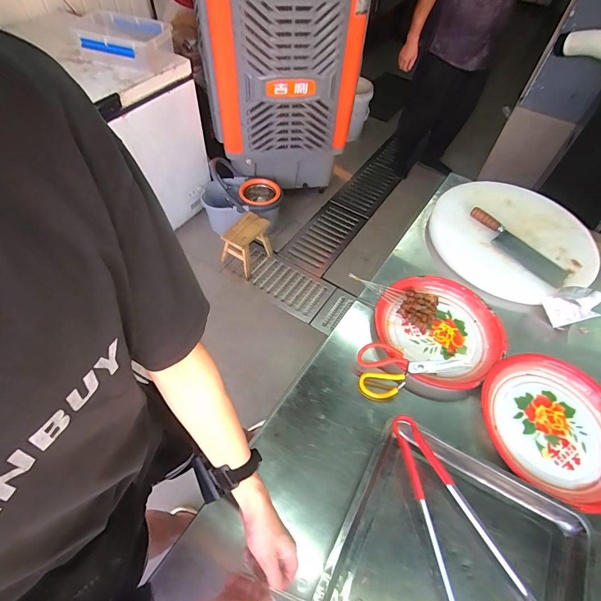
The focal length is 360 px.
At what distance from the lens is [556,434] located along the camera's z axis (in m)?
0.741

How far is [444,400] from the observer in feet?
2.536

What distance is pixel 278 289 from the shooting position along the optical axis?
190.4 centimetres

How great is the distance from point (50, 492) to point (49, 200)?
0.237 m

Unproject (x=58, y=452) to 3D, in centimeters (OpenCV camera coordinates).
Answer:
(-19.4, 12.2, 28.6)

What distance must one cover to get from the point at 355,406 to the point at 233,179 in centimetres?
162.4

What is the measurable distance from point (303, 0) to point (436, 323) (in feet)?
4.381

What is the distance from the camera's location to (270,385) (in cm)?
159.3

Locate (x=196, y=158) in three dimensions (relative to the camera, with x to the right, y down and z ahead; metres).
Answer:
(-0.547, -0.748, 1.880)

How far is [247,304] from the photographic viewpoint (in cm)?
188.3

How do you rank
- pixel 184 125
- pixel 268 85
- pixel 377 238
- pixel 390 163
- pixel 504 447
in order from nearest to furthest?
pixel 504 447
pixel 268 85
pixel 184 125
pixel 377 238
pixel 390 163

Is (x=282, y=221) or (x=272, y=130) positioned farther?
(x=282, y=221)

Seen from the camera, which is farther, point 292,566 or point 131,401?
point 292,566

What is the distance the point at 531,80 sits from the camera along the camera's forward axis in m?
1.846

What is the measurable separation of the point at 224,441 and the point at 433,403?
49.4 cm

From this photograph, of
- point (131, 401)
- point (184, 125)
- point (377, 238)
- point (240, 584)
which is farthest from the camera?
point (377, 238)

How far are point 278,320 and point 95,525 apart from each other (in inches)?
56.85

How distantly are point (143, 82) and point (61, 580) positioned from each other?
1707mm

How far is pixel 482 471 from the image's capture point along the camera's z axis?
0.677 m

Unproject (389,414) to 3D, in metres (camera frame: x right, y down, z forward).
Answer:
(0.187, 0.239, 0.751)

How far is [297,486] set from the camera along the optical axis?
2.199 feet

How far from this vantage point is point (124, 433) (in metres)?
0.376

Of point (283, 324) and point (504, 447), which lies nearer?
point (504, 447)
